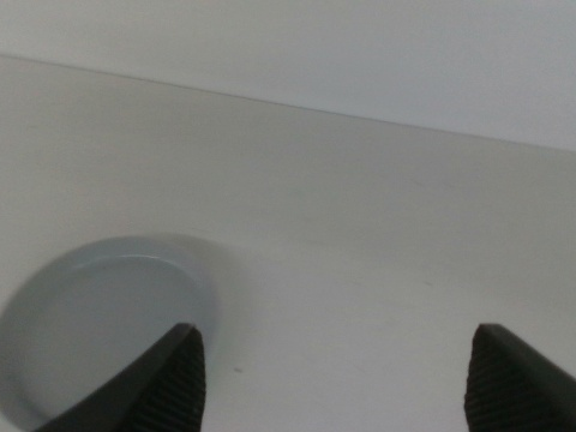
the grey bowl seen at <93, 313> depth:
49.4 centimeters
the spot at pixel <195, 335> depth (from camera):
10.9 centimeters
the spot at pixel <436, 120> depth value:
62.8 centimeters
